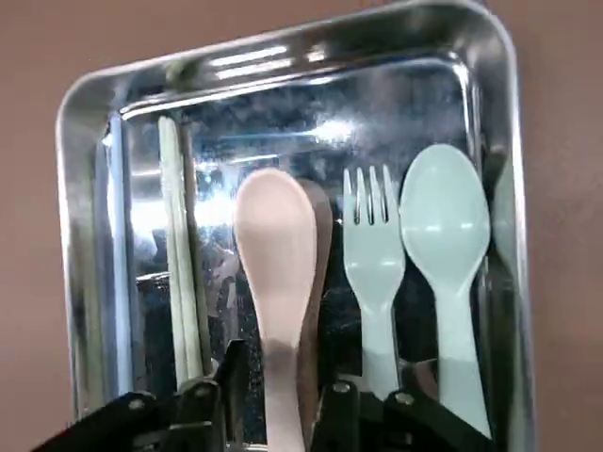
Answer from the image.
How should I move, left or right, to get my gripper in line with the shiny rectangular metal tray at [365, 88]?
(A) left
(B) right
B
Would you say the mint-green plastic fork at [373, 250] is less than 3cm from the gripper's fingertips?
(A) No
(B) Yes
A
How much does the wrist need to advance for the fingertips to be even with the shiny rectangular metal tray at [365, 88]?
1.4cm
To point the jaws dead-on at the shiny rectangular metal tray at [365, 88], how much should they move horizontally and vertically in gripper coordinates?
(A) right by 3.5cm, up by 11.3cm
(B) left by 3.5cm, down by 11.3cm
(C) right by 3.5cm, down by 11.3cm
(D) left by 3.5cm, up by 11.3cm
A
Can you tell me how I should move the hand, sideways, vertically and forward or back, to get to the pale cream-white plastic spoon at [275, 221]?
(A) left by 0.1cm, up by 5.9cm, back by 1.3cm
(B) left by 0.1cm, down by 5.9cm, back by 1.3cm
A
